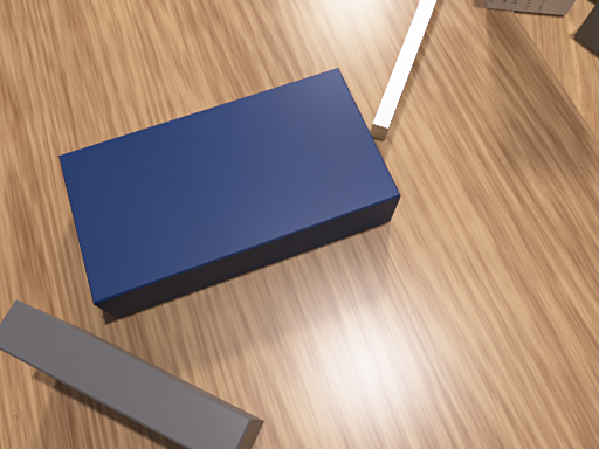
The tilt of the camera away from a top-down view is 21 degrees.
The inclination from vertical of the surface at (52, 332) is 90 degrees.
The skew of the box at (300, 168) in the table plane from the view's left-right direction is 21 degrees.
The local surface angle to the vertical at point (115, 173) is 90 degrees.
